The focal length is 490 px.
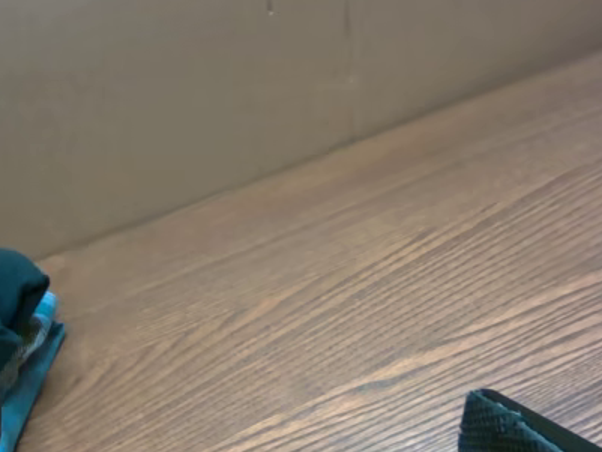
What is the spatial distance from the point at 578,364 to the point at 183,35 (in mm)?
470

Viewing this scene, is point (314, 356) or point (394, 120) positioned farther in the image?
point (394, 120)

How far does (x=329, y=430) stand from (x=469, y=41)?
23.93 inches

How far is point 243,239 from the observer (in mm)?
512

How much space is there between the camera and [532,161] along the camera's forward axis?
0.543 metres

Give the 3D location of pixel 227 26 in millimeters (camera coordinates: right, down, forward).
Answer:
(-84, -226, 549)

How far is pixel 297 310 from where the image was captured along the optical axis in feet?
1.298

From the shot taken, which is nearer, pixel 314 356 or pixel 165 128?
pixel 314 356

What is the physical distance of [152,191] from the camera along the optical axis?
59.5 cm

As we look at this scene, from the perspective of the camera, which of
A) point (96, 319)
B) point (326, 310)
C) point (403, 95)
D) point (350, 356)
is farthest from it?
point (403, 95)

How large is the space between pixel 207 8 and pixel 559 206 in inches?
15.82

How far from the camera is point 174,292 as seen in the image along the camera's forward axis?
1.475 feet

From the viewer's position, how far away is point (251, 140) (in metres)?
0.626

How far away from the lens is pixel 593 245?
402 millimetres

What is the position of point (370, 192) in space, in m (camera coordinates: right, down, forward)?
(0.074, -0.036, 0.551)

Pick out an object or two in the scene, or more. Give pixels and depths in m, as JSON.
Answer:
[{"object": "brown cardboard wall", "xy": [128, 83], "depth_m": 0.526}]

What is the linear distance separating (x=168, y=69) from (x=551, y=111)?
46.9cm

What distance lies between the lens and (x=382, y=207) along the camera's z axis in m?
0.518
